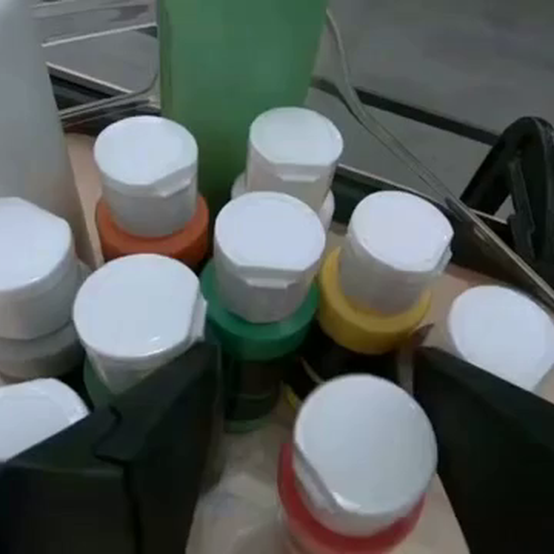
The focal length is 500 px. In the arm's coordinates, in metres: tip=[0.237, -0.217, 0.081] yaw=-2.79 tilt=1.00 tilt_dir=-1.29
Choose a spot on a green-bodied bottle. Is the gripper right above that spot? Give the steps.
Green-bodied bottle: at (259, 314)
Going straight down, the gripper lands at: (273, 478)
Gap right in the image ≈ -0.012 m
Gap up in the image ≈ 0.018 m
Image right, in the arm's axes = (cos(yaw), sin(yaw)) = (cos(-2.79), sin(-2.79)) = (-0.939, -0.344)
Image up, in the arm's axes = (-sin(yaw), cos(yaw)) = (0.344, -0.939)
Move = gap right × image right + gap up × image up = -0.012 × (-0.939, -0.344) + 0.018 × (0.344, -0.939) = (0.017, -0.013) m
New position = tip + move = (0.237, -0.217) + (0.017, -0.013) = (0.254, -0.230) m
Distance to move = √(0.017² + (-0.013)²) = 0.021 m
Lined up (within 0.02 m)? 0.021 ≥ 0.02, so no
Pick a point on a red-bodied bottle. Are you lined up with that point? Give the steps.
Red-bodied bottle: at (356, 463)
Going straight down, the gripper lands at: (273, 478)
Gap right in the image ≈ 0.003 m
Gap up in the image ≈ -0.024 m (measured in the arm's xy plane; from this camera angle, the point appears above the landing spot)
Image right, in the arm's axes = (cos(yaw), sin(yaw)) = (cos(-2.79), sin(-2.79)) = (-0.939, -0.344)
Image up, in the arm's axes = (-sin(yaw), cos(yaw)) = (0.344, -0.939)
Move = gap right × image right + gap up × image up = 0.003 × (-0.939, -0.344) + (-0.024) × (0.344, -0.939) = (-0.011, 0.022) m
New position = tip + move = (0.237, -0.217) + (-0.011, 0.022) = (0.226, -0.195) m
Distance to move = √((-0.011)² + 0.022²) = 0.025 m
Lined up (within 0.02 m)? 0.025 ≥ 0.02, so no
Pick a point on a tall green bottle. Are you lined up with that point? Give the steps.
Tall green bottle: at (237, 63)
Going straight down, the gripper lands at: (273, 478)
Gap right in the image ≈ -0.023 m
Gap up in the image ≈ 0.078 m
Image right, in the arm's axes = (cos(yaw), sin(yaw)) = (cos(-2.79), sin(-2.79)) = (-0.939, -0.344)
Image up, in the arm's axes = (-sin(yaw), cos(yaw)) = (0.344, -0.939)
Move = gap right × image right + gap up × image up = -0.023 × (-0.939, -0.344) + 0.078 × (0.344, -0.939) = (0.048, -0.065) m
New position = tip + move = (0.237, -0.217) + (0.048, -0.065) = (0.285, -0.282) m
Distance to move = √(0.048² + (-0.065)²) = 0.081 m
Lined up (within 0.02 m)? 0.081 ≥ 0.02, so no
